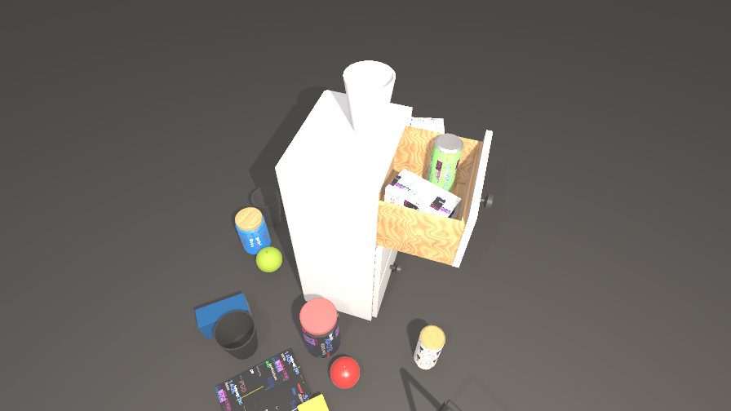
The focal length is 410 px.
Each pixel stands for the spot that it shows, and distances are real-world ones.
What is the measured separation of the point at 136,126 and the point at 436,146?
47.04 inches

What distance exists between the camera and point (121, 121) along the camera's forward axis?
1.479 meters

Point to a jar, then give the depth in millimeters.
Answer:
(252, 230), 1047 millimeters

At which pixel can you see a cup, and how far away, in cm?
(369,101), 65.6 cm

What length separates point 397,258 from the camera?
44.45 inches

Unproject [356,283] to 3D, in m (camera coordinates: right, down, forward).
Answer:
(-0.019, 0.169, 0.887)

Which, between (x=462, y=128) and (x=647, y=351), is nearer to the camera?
(x=647, y=351)

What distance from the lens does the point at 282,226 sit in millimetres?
1192

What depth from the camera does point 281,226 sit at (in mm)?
1192

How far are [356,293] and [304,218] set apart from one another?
0.255 meters

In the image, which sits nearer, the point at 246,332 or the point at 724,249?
the point at 246,332

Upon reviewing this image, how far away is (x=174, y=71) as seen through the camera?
1.681m

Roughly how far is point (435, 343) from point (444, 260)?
0.695 ft

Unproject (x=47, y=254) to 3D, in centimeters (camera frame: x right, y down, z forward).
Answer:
(-87.1, 13.3, 112.3)

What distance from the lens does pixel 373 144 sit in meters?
0.714

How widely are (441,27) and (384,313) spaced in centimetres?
147.4

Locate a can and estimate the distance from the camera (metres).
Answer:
(445, 161), 0.756 metres

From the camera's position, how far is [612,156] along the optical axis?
1.394 meters

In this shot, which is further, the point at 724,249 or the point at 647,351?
the point at 724,249

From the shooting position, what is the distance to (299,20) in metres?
1.961
